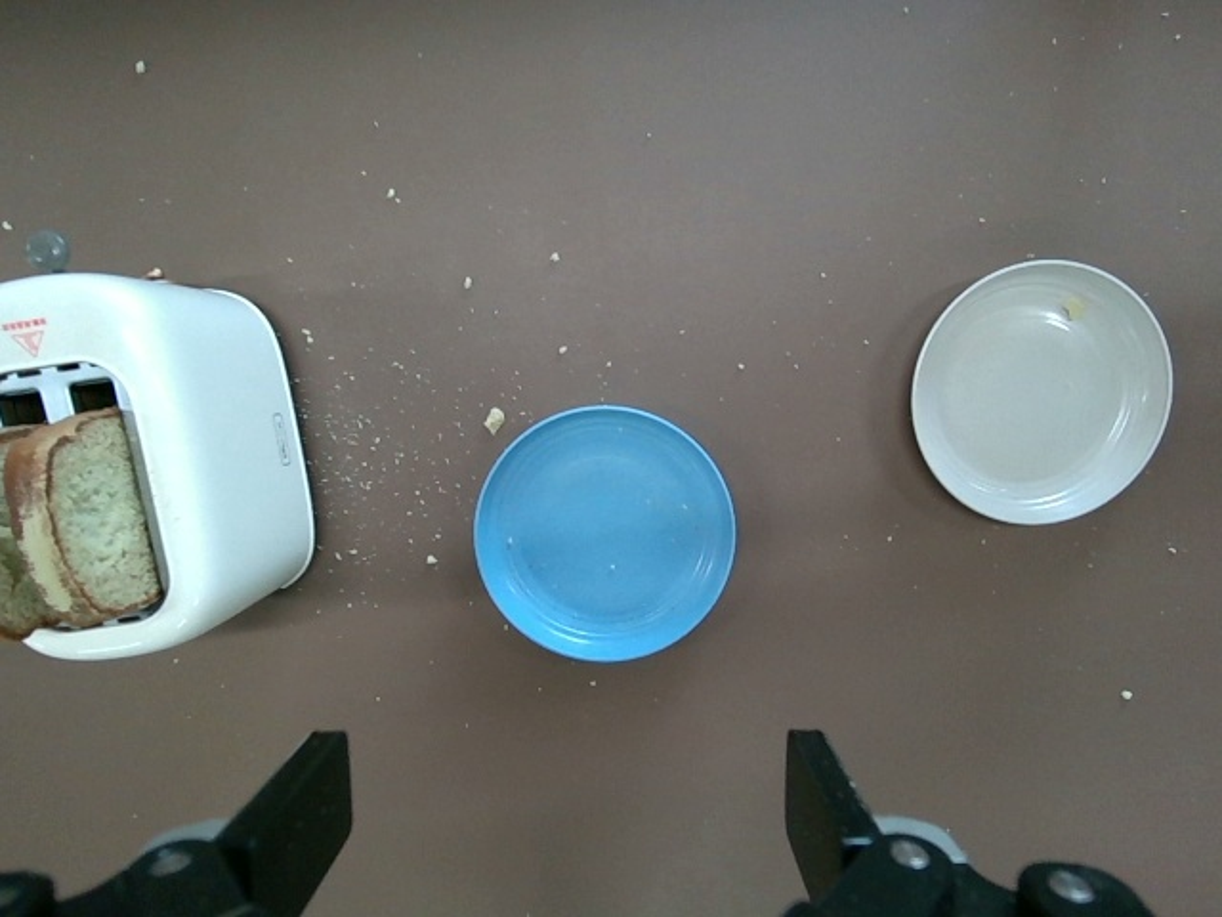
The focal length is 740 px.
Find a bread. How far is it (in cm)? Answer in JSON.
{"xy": [69, 476], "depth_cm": 37.0}
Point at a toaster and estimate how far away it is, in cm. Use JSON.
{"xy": [188, 362], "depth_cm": 43.0}
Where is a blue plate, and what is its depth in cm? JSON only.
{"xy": [604, 514], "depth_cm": 57.7}
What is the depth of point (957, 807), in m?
0.618
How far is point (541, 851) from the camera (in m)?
0.620
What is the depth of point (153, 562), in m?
0.426
